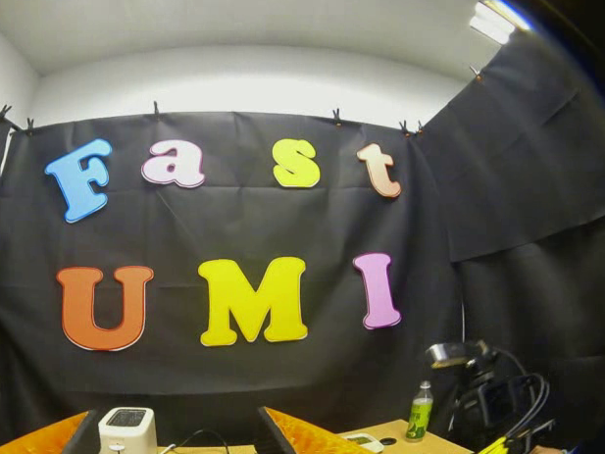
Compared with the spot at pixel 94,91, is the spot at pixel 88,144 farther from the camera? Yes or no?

No.

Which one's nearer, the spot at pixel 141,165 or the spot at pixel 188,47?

spot at pixel 141,165

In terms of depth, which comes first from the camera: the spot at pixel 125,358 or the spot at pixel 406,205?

spot at pixel 125,358

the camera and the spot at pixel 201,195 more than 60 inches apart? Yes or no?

No.

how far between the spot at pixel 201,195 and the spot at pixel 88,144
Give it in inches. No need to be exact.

19

